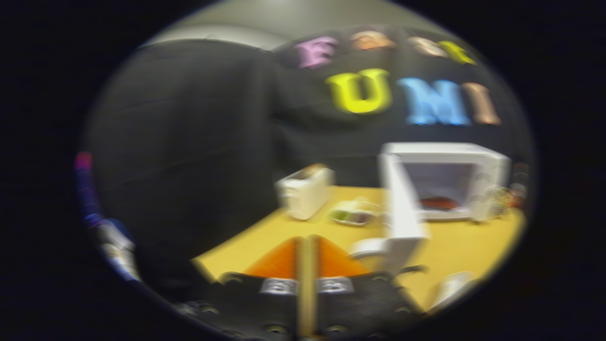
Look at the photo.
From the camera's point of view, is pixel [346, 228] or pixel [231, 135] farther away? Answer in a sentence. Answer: Pixel [231, 135] is the farther one.
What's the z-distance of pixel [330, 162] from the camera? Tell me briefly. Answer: Approximately 87.0 cm.
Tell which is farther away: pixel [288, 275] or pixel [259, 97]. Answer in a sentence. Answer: Pixel [259, 97] is more distant.
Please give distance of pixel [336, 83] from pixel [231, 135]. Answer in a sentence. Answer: I'd say 67.6 cm.
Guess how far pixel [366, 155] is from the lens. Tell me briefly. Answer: Approximately 77.1 cm.
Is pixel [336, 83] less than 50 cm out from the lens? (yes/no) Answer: No.
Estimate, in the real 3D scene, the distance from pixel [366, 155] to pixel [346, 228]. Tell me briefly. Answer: Estimated: 48.8 cm.
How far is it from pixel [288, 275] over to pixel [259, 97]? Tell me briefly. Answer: Just about 100.7 cm.
